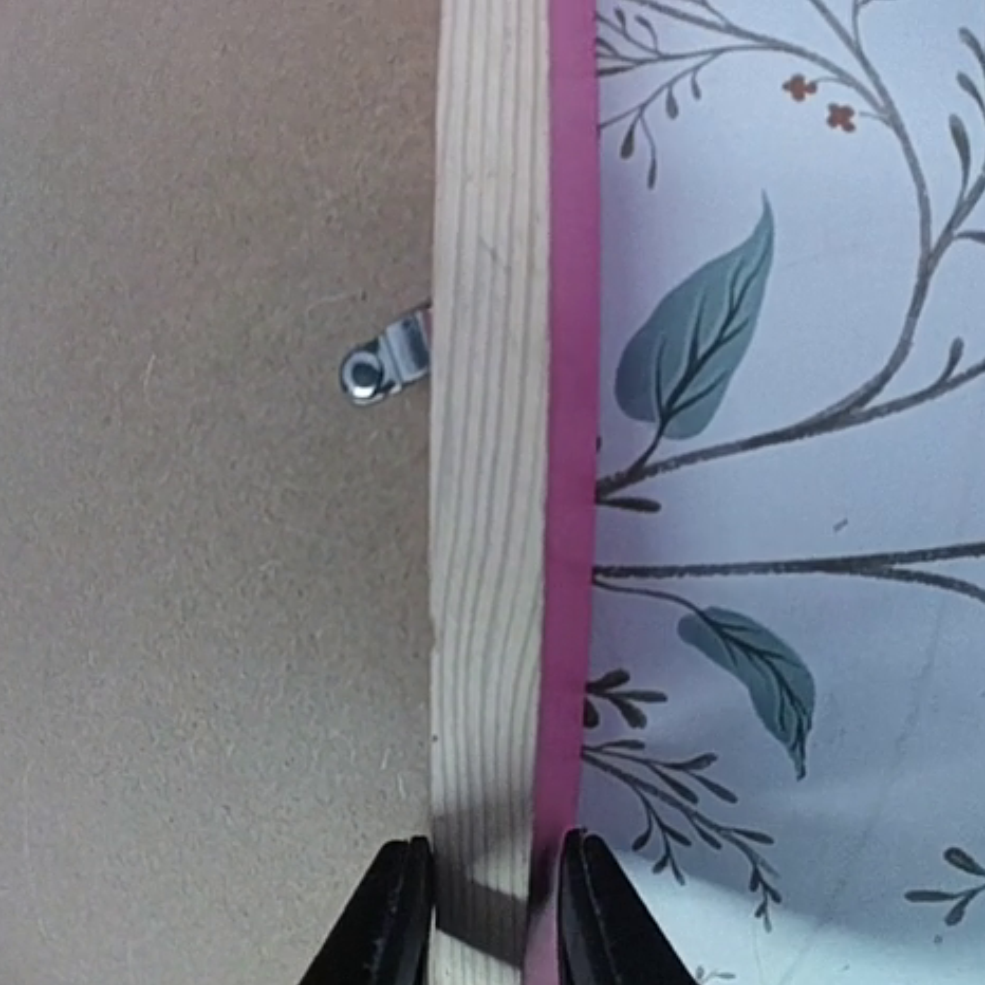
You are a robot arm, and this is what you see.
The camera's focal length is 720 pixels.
Input: Please tell me how far I should go up or down in the gripper frame to center on the small metal clip at pixel (385, 364).
1: 6 cm down
2: 6 cm up
Output: 2
Input: gripper pushed 1.9 cm where it points... still short of the small metal clip at pixel (385, 364)?
1: No
2: Yes
Output: 2
Input: Which way must you shift to be aligned with the small metal clip at pixel (385, 364): left or right?
1: right
2: left
Output: 2
